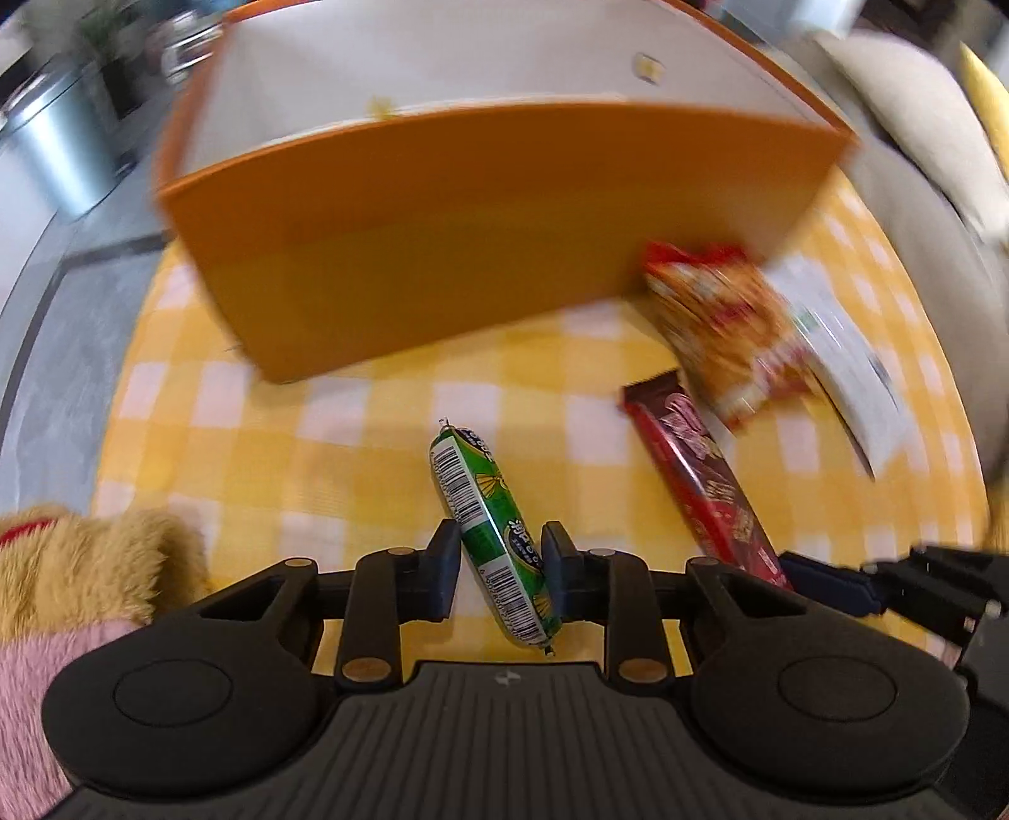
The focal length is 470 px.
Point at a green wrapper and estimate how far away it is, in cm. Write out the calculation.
Pixel: (495, 536)
Opposite edges: (445, 425), (545, 647)
Apparent size = √((545 - 445)² + (647 - 425)²) = 243 px
True size ≈ 8.1 cm
Depth = focal length · true size / apparent size = 470 · 8.1 / 243 = 15.7 cm
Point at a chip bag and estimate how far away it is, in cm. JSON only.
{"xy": [741, 348], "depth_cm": 18.2}
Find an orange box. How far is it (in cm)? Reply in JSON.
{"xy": [373, 178], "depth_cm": 11.9}
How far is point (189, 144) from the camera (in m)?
0.12
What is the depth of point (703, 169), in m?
0.16
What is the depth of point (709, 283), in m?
0.19
